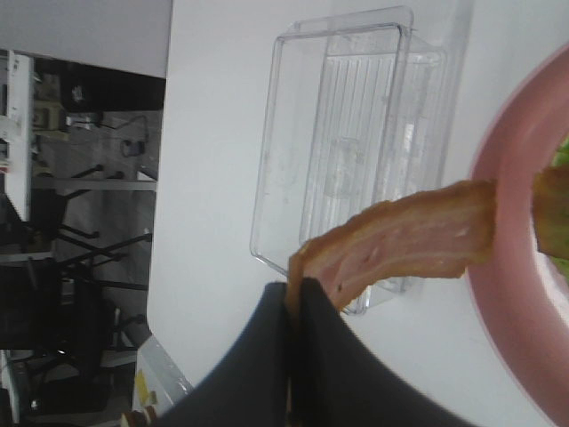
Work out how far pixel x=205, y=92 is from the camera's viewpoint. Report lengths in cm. about 57 centimetres
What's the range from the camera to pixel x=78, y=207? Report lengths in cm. about 360 centimetres
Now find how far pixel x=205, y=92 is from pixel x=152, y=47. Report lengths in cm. about 14 centimetres
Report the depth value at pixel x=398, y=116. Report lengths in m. about 0.32 metres
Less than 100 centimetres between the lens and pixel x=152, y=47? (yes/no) yes
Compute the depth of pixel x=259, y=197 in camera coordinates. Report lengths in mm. about 384 millimetres
